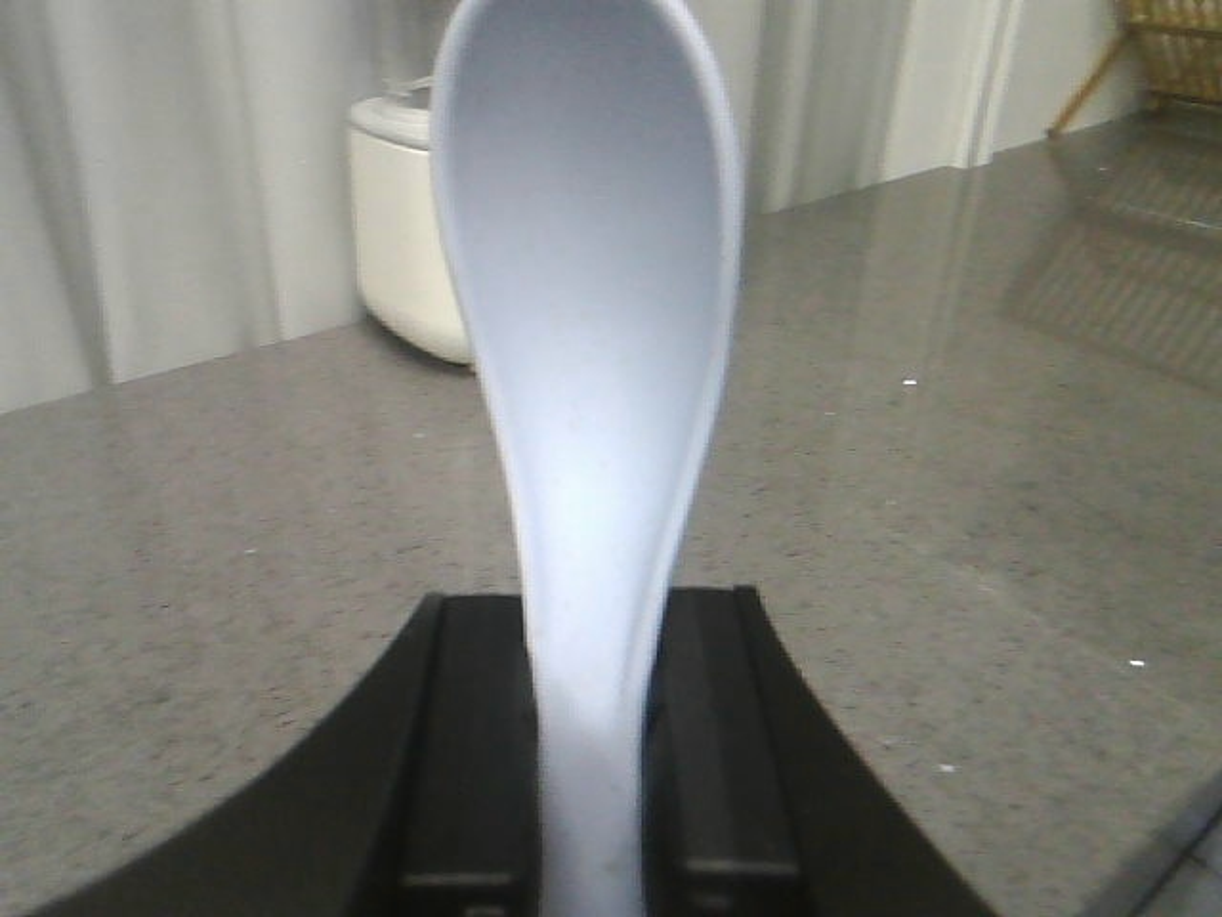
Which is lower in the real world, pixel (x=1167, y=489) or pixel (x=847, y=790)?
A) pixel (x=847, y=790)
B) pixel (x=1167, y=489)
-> B
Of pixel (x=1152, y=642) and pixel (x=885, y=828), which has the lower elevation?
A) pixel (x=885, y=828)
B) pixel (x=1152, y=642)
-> B
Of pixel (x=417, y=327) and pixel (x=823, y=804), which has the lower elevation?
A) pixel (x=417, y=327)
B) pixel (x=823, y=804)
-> A
